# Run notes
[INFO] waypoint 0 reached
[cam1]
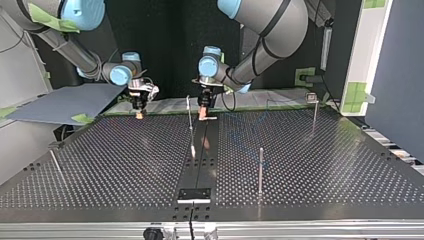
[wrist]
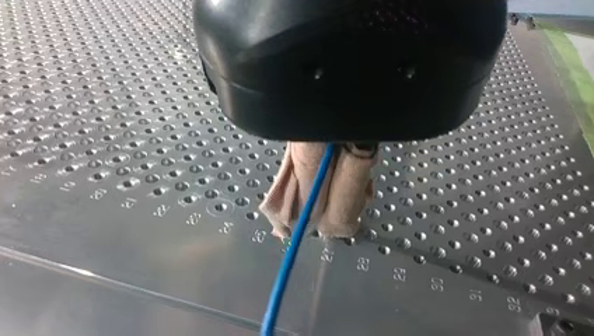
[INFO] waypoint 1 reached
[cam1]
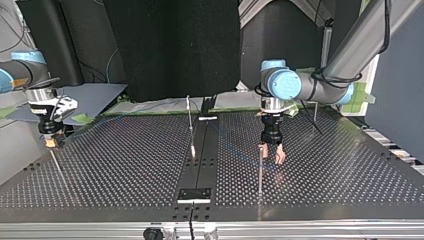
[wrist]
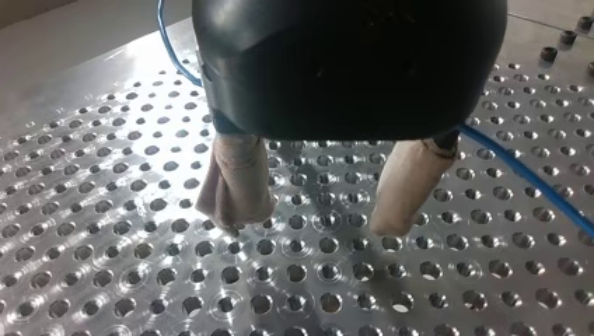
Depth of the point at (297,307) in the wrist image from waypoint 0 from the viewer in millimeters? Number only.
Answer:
207
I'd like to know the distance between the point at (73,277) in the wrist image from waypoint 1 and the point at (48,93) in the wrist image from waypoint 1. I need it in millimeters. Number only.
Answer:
168
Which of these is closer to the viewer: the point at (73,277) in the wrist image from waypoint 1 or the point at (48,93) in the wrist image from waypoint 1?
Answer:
point at (73,277) in the wrist image from waypoint 1
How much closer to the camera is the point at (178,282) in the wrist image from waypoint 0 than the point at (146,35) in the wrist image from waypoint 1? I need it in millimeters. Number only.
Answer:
145
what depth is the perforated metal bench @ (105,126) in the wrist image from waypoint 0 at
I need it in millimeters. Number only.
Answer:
316
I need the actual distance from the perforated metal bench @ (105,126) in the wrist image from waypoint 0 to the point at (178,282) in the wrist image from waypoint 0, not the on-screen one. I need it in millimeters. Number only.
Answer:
163
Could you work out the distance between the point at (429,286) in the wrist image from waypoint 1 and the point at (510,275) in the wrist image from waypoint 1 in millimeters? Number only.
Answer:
34
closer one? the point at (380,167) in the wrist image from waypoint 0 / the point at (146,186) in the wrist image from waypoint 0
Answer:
point at (146,186) in the wrist image from waypoint 0
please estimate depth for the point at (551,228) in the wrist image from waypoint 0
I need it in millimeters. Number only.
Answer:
280
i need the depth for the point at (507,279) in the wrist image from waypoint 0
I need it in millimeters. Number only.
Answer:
239
